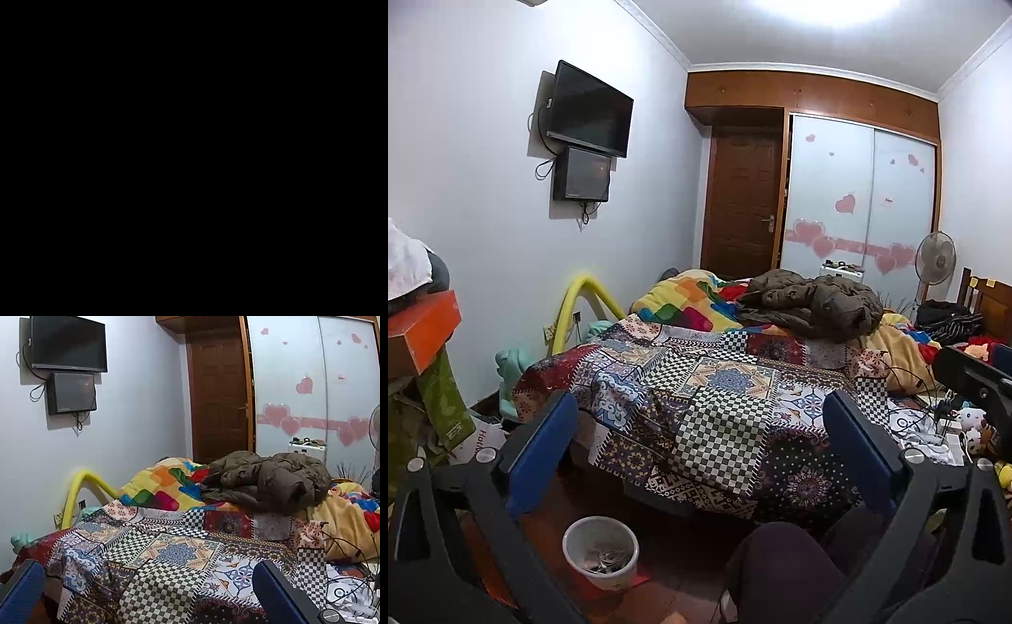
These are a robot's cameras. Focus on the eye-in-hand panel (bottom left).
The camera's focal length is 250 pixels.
Determine the distance from the wardrobe at (314, 376) to the TV at (68, 339). (in meters) Reply in plain English.
Answer: ~2.2 meters
Tell me the distance between the patchwork quilt at (173, 572) and pixel (131, 323). (in meters) Reply in plain English.
Answer: That's roughly 2.4 meters.
The wardrobe at (314, 376) is how far from the camera, in meters? Reply in plain English.
Answer: 2.2 meters, roughly.
Checking: how far is the brown jacket at (269, 477) from my camera right now, in meters? Reply in plain English.
Answer: Somewhere near 0.9 meters.
Kindly provide the distance between the brown jacket at (269, 477) and pixel (329, 454). (in meters) Reply in plain English.
Answer: It's about 1.8 meters.
Guess how far the TV at (68, 339) is from the lens. (in meters) Reply in plain English.
Answer: It's 1.4 meters away.
depth from camera for the patchwork quilt at (173, 572)
(in meters) Reply in plain English.
Answer: Depth: 0.7 meters.
distance camera pixel (354, 523)
(in meters) Reply in plain English.
Answer: About 0.8 meters.
